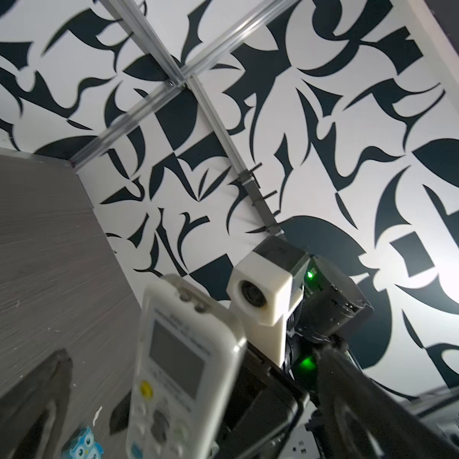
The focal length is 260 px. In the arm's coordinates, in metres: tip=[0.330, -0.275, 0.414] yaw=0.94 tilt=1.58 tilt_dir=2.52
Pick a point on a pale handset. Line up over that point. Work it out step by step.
Pale handset: pixel (192, 343)
Going straight down, the gripper lands at: (190, 367)
Offset right in the picture: about 0.002 m
Offset up in the picture: about 0.010 m
Picture right, in the arm's axes = (cos(yaw), sin(yaw)) = (cos(0.94), sin(0.94)) = (0.590, 0.808)
Picture up, in the arm's axes = (-sin(yaw), cos(yaw)) = (-0.808, 0.590)
Move = offset right * picture right + offset up * picture up = 0.002 * (0.590, 0.808) + 0.010 * (-0.808, 0.590) = (-0.007, 0.008) m
New position = tip + move = (0.330, -0.275) + (-0.007, 0.008) = (0.323, -0.267) m
Distance to move = sqrt((-0.007)^2 + 0.008^2) = 0.011 m
Lined up to begin with (within 0.02 m)? 0.011 < 0.02, so yes
